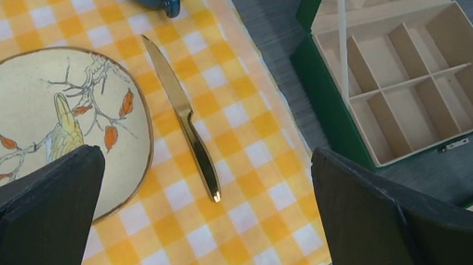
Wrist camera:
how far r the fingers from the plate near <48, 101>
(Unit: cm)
About 29.4 centimetres
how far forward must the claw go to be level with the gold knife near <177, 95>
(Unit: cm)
About 20.3 centimetres
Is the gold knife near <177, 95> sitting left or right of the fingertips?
Left
